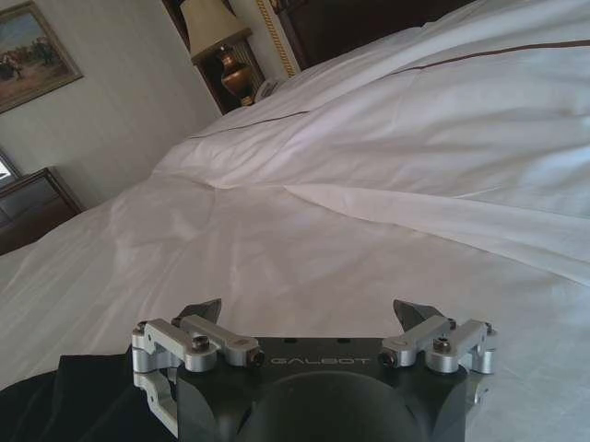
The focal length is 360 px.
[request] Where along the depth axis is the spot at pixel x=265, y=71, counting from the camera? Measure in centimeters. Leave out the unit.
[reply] 249.7
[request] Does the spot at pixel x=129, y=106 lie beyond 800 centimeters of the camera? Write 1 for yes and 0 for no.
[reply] 0
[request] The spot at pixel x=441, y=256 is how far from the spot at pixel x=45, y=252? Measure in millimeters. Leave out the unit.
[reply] 1080
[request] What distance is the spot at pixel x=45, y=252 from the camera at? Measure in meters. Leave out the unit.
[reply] 1.001
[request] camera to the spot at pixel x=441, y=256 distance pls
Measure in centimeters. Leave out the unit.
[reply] 27.9
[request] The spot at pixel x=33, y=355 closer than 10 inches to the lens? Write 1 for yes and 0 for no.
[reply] 0
